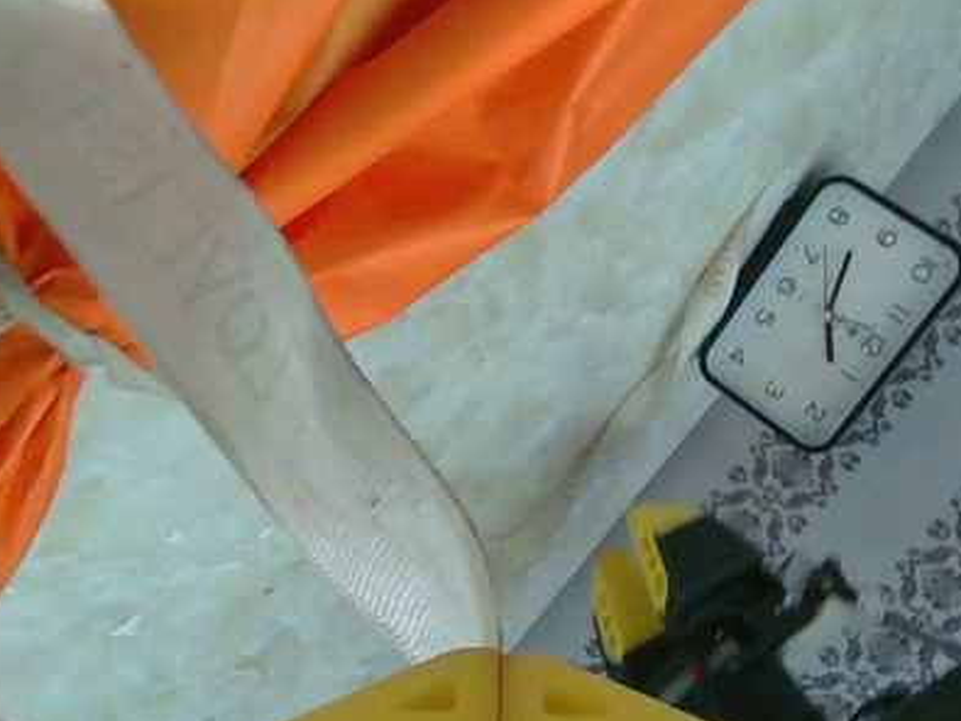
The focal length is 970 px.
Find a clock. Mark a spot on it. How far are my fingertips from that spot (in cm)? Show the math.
Where the fingertips would meet: at (500, 701), depth ≈ 9.4 cm
Clock: at (847, 279), depth ≈ 54.2 cm
Forward = object depth − fingertip depth = 54.2 − 9.4 = 44.8 cm
Right of the fingertips ≈ 20.0 cm
Down from the fingertips ≈ -7.4 cm
Straight-line distance = √(forward² + right² + down²) = √(44.8² + 20.0² + (-7.4)²) = 49.6 cm
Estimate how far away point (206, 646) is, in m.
0.388
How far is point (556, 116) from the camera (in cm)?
18.9
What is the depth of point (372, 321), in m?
0.207
